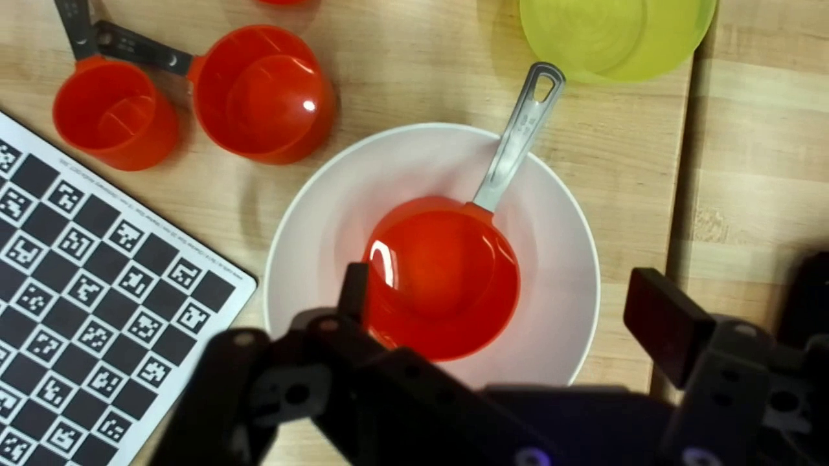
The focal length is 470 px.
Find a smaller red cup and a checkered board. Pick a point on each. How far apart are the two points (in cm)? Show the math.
Smaller red cup: at (116, 116), depth ≈ 28.5 cm
Checkered board: at (98, 323), depth ≈ 29.1 cm
Offset in the image plane ≈ 12.6 cm
Depth offset = 29.1 − 28.5 = 0.6 cm
Distance = √(offset in the image plane² + depth offset²) = √(12.6² + 0.6²) = 12.6 cm
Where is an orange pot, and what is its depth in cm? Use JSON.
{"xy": [447, 278], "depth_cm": 29.2}
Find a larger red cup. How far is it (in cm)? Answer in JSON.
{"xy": [263, 98], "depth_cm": 29.6}
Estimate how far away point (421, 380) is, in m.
0.09
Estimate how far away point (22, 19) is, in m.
0.28
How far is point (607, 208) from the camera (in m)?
0.34
